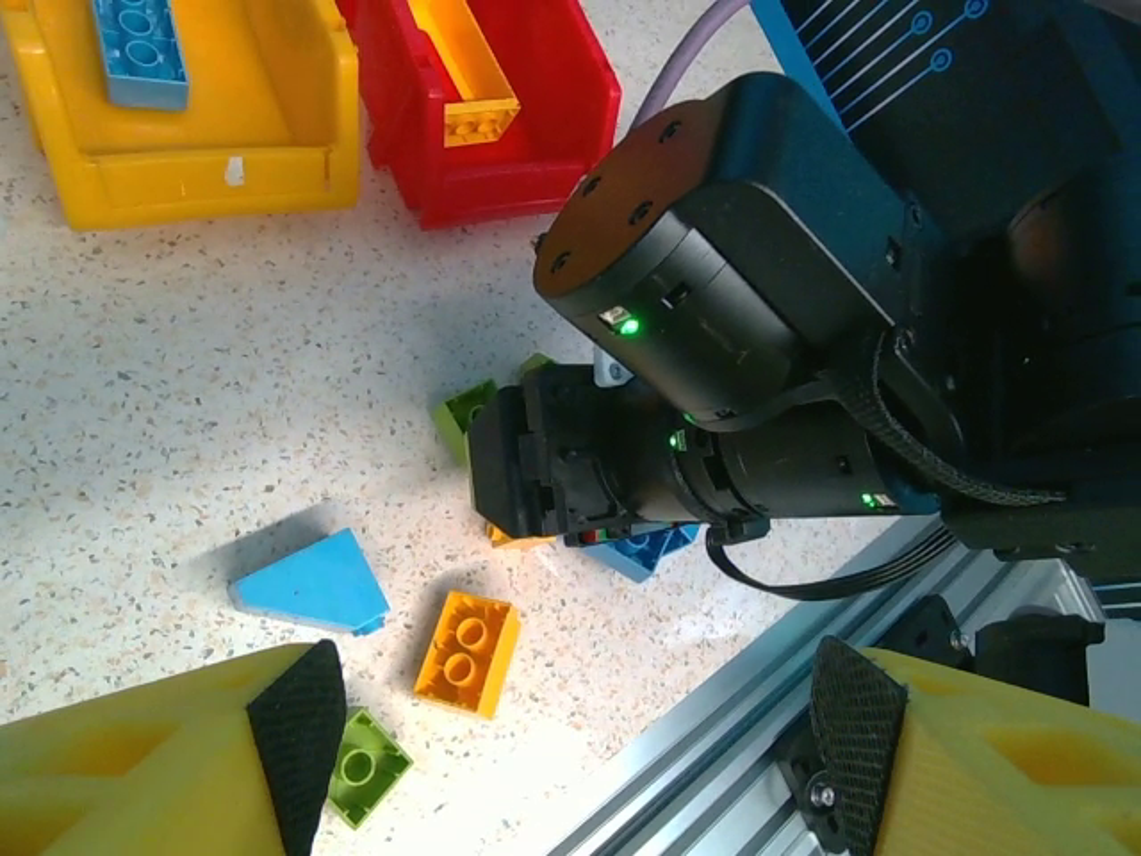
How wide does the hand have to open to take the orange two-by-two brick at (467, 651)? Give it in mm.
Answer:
36 millimeters.
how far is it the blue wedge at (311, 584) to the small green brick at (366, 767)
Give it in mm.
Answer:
76 millimeters.
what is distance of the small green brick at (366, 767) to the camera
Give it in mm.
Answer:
273 millimeters.
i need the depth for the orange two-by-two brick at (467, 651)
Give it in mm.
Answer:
308 millimeters.
